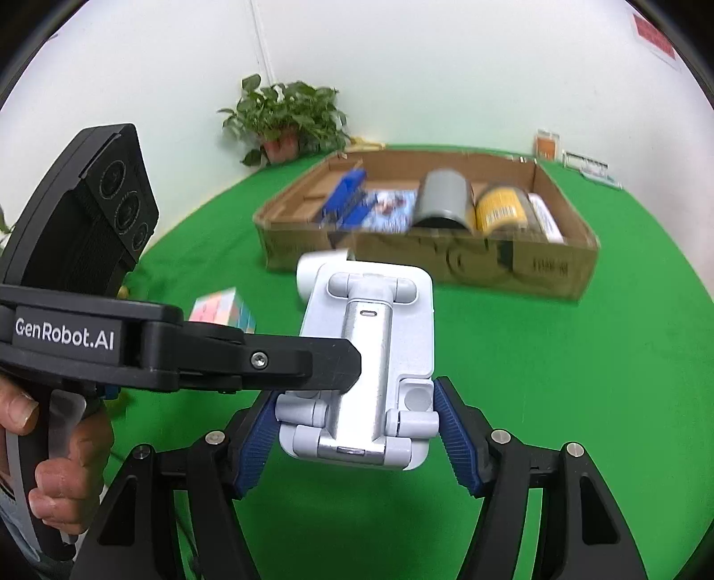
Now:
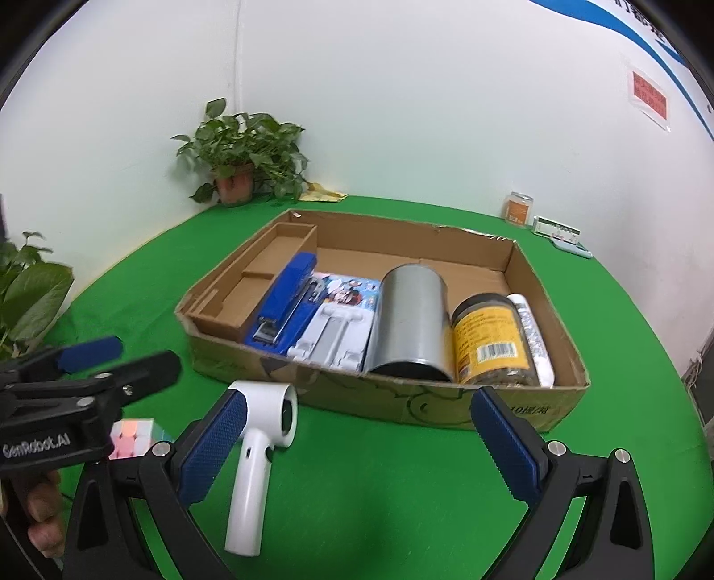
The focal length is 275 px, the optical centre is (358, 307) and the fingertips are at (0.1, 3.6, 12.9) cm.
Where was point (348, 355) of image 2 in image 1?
[396, 228]
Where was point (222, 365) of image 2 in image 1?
[294, 251]
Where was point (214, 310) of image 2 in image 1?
[284, 219]
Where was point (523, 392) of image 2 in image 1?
[538, 244]
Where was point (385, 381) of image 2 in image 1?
[425, 236]
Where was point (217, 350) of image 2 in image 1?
[291, 236]
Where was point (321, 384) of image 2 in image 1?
[377, 247]
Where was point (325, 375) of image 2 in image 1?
[379, 235]
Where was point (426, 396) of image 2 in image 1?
[460, 250]
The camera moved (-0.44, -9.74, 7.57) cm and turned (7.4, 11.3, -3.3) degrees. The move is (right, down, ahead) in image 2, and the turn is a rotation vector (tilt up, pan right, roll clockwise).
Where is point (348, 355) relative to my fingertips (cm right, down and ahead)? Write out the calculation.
Match in image 1: (396, 228)
Lens distortion: small
Without the rotation = (396, 228) rotated by (-7.4, -11.3, 3.3) degrees = (344, 267)
Disparity in y = 267 − 355 = -88 px
Pixels from centre = 267 − 307 = -40 px
Depth = (focal length × move down − pixels from centre × move ahead) / disparity = (275 × (-9.74) − (-40) × 7.57) / (-88) = (-2678.5 − (-302.8)) / (-88) = -2375.7 / (-88) = 27.0 cm
Right of the camera = (x − centre x) × depth / focal length = (348 − 358) × 27.0 / 275 = -1.0 cm
Down from the camera = (y − centre y) × depth / focal length = (355 − 307) × 27.0 / 275 = 4.7 cm
Offset = (right, down, depth) − fingertips = (-1.0, 4.7, 27.0) − (0.1, 3.6, 12.9) = (-1.1, 1.1, 14.1) cm
Between the fingers? no
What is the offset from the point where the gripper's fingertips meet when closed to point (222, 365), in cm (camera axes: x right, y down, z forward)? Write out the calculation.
Match in image 1: (294, 251)
Lens distortion: too large to triangulate
Estimated depth ≈ 26.4 cm
Right of the camera ≈ -14.6 cm
Down from the camera ≈ 6.1 cm
Offset = (right, down, depth) − fingertips = (-14.6, 6.1, 26.4) − (0.1, 3.6, 12.9) = (-14.7, 2.5, 13.5) cm
Between the fingers? no
